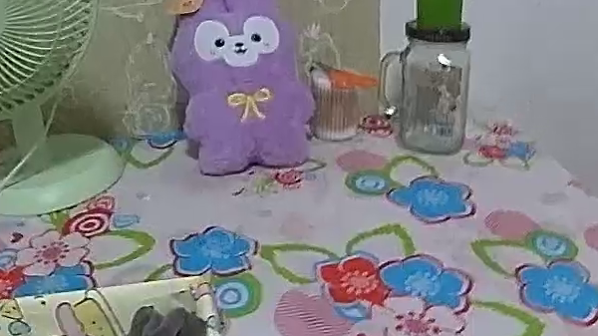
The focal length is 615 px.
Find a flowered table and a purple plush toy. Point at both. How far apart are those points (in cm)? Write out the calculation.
Flowered table: pixel (444, 310), depth: about 42.8 cm
Purple plush toy: pixel (242, 76), depth: about 62.7 cm
Gap in the image plane: about 25.9 cm
Depth gap = 62.7 - 42.8 = 19.9 cm
Distance = sqrt(gap in the image plane^2 + depth gap^2) = sqrt(25.9^2 + 19.9^2) = 32.7 cm
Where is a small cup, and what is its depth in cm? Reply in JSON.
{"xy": [337, 101], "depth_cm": 68.8}
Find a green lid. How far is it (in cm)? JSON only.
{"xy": [439, 5], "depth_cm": 59.8}
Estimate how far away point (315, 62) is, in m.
0.748
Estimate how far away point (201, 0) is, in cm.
66.2
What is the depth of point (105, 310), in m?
0.306
